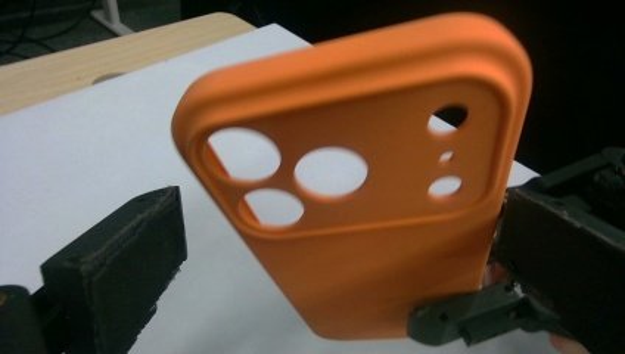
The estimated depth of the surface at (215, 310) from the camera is 203 millimeters.
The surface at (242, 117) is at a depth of 65 millimeters.
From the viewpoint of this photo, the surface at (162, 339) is 185 millimeters away.
